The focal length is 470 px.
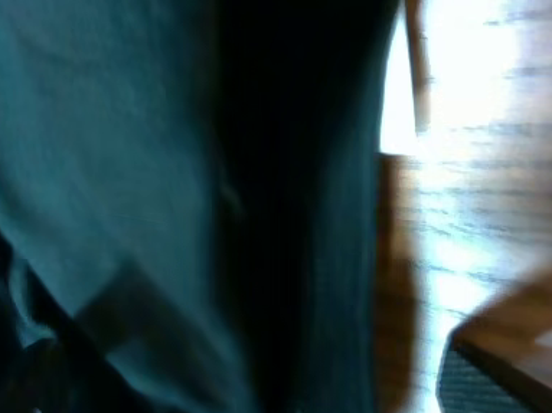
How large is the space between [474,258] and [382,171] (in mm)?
23

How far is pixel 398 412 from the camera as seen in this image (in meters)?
0.112

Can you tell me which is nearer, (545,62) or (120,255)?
(545,62)

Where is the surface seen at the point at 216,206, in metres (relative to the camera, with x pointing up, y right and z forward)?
(0.000, -0.011, 0.086)

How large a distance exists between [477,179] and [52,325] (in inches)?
3.94

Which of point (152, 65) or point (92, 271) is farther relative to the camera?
point (92, 271)

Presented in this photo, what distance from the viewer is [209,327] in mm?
95

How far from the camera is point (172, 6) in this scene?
7.4 cm

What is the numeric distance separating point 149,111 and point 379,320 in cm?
6.4

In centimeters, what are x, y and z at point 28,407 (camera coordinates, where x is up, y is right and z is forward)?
(-3.4, -4.2, 7.8)

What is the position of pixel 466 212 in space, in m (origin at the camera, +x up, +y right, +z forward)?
(-0.001, 0.033, 0.084)

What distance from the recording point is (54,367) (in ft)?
0.287

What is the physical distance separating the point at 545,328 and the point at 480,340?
0.039ft

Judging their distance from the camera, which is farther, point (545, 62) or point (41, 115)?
point (41, 115)

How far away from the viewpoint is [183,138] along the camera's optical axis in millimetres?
82

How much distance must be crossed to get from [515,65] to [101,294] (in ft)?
0.303

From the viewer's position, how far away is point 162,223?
9.1cm

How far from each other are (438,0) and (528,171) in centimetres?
3.1

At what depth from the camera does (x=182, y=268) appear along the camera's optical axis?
92 millimetres

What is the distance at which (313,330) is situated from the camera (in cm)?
9.3

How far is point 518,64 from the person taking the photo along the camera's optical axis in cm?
7.1
